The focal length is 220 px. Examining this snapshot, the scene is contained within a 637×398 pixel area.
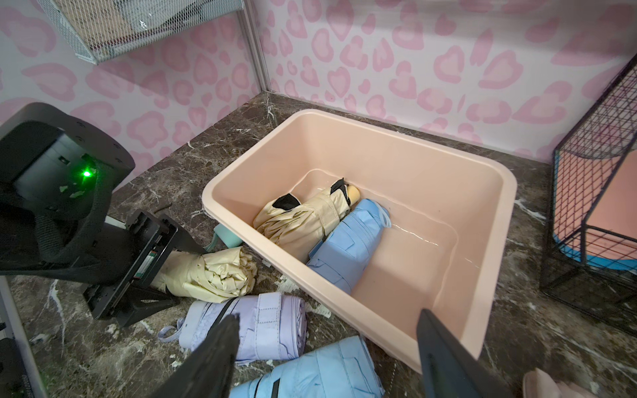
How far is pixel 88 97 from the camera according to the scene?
0.456 metres

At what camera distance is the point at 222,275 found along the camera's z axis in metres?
0.284

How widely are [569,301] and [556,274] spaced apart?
0.034 m

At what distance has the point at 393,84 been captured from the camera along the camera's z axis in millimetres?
540

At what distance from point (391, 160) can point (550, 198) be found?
0.290 m

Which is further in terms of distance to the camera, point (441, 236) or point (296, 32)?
point (296, 32)

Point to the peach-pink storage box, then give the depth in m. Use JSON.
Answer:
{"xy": [396, 162], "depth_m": 0.311}

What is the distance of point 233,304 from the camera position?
287 millimetres

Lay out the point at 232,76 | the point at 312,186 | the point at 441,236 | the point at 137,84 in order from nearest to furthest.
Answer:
the point at 441,236, the point at 312,186, the point at 137,84, the point at 232,76

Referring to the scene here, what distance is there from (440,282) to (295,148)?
0.271 m

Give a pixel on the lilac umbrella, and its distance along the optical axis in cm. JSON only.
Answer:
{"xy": [262, 324], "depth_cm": 26.4}

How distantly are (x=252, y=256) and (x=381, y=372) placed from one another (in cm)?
23.2

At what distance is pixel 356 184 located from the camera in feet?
1.250

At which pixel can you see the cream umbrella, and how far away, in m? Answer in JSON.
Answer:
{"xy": [214, 275], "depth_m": 0.287}

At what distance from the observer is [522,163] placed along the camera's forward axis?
0.434 meters

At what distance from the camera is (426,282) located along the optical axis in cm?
30.8

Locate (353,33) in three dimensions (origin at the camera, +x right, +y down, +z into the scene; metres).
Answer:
(0.087, -0.365, 0.522)

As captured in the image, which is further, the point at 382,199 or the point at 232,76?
the point at 232,76

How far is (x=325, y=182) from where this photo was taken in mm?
410

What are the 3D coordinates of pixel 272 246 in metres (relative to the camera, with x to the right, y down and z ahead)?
(-0.040, 0.040, 0.204)
